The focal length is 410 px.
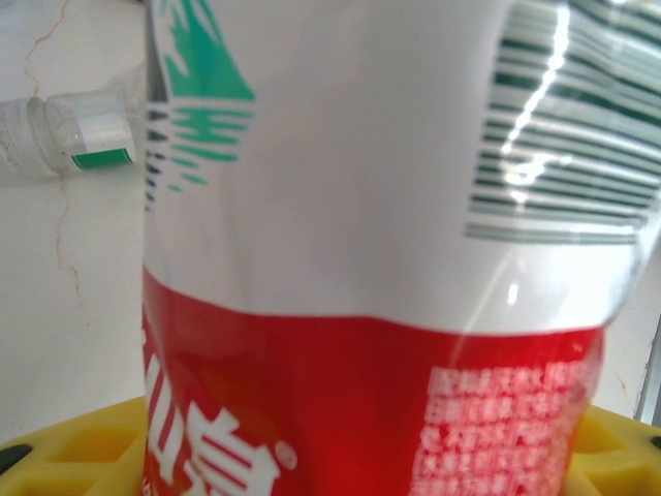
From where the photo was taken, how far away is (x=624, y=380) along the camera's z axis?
28.1 centimetres

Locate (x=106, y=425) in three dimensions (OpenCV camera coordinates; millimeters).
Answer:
(-40, 32, 72)

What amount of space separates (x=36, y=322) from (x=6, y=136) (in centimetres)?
9.5

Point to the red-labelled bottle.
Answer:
[363,392]

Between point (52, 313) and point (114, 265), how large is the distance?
39mm

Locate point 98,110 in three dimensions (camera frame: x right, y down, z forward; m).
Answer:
(-0.121, -0.072, 0.210)

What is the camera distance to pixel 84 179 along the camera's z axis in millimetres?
240

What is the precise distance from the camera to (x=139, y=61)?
0.900ft

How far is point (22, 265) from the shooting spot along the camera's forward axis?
218 mm

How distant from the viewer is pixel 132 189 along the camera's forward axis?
9.64 inches

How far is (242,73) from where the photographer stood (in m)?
0.04

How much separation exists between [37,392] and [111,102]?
0.499ft

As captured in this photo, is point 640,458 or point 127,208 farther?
point 127,208

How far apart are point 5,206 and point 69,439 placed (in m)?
0.22

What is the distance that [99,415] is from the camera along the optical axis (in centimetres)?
7.4

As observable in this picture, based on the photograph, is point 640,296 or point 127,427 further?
point 640,296

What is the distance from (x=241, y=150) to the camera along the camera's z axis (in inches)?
1.73

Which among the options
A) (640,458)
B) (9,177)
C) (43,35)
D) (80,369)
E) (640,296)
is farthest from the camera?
(640,296)
